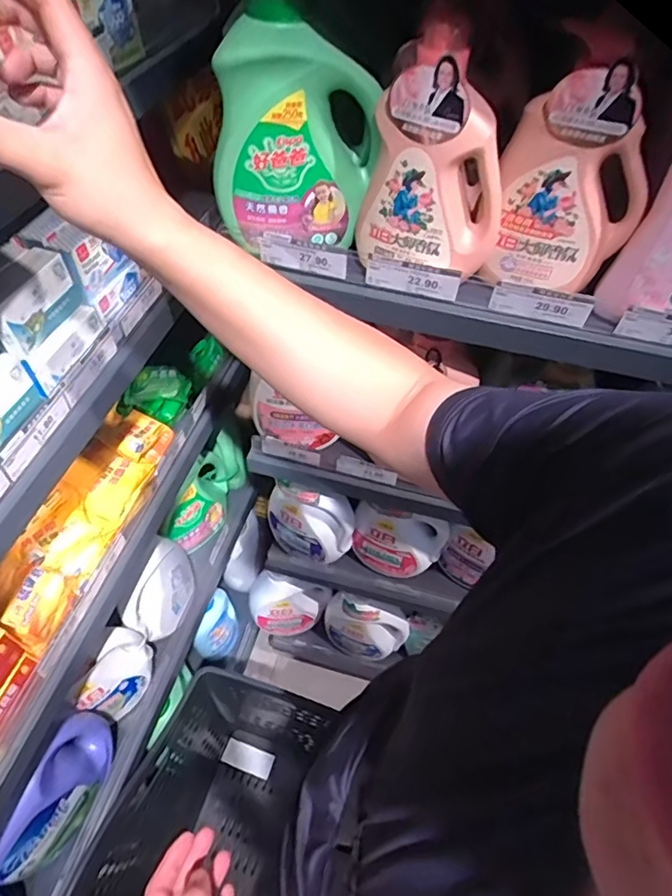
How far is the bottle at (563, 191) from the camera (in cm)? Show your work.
Edge pixels: (598, 67), (556, 292)
Real size ~ 22.6 cm
Size in pixels = sqrt((598 - 556)**2 + (292 - 67)**2) = 229 px
Focal length ~ 540 px
Depth = focal length * real size / size in pixels = 540 * 22.6 / 229 = 53.3 cm
